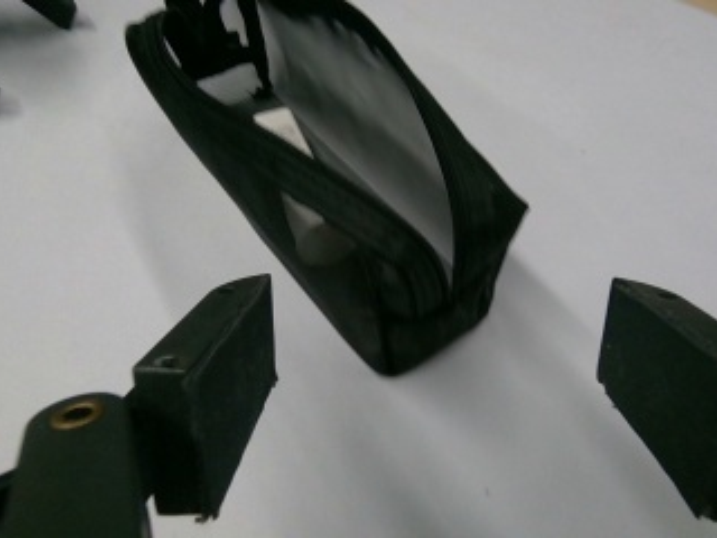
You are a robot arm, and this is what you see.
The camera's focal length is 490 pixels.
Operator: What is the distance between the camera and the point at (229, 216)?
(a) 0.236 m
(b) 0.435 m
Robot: a
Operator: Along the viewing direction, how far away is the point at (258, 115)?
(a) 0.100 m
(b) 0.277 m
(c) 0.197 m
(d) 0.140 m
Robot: b
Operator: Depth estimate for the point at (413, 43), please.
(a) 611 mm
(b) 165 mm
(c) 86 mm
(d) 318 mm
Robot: d
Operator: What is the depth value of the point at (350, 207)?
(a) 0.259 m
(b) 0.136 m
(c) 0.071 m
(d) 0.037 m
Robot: b
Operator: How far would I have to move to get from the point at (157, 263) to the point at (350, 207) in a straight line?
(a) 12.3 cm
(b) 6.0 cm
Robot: a
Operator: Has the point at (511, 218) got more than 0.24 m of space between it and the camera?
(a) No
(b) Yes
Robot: a
